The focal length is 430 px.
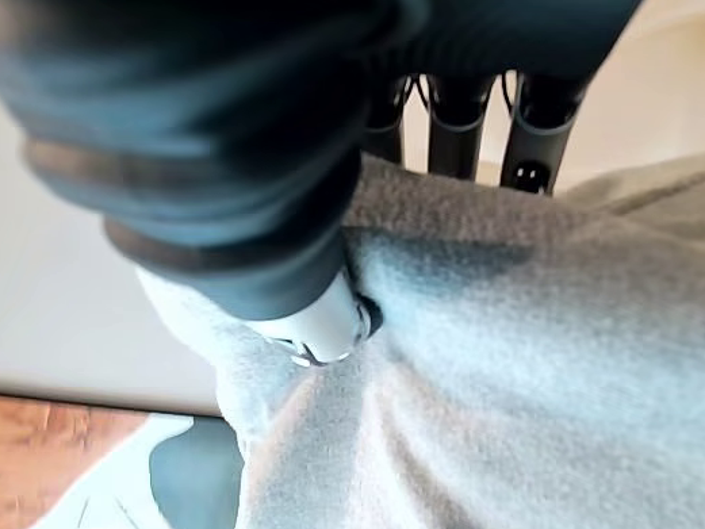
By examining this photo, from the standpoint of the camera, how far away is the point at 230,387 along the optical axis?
0.502 ft

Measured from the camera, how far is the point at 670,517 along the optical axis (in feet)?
0.342

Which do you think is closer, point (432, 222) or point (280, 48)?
point (280, 48)

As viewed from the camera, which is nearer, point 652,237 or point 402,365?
point 652,237

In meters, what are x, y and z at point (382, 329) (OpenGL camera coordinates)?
(0.009, -0.020, -0.128)

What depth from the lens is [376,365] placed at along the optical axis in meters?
0.133

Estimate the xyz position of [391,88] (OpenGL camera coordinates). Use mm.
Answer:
(8, 33, -85)

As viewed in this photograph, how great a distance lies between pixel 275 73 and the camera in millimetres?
46

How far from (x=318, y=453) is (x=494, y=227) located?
94mm

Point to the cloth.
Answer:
[531,361]

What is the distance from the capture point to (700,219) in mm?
115

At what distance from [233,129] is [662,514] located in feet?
0.445

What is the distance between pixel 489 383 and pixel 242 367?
0.083 metres

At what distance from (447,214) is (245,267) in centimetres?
5.9

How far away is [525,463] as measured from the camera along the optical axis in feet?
0.381

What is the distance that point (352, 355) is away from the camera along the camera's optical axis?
135 mm

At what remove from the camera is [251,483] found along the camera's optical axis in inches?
6.12
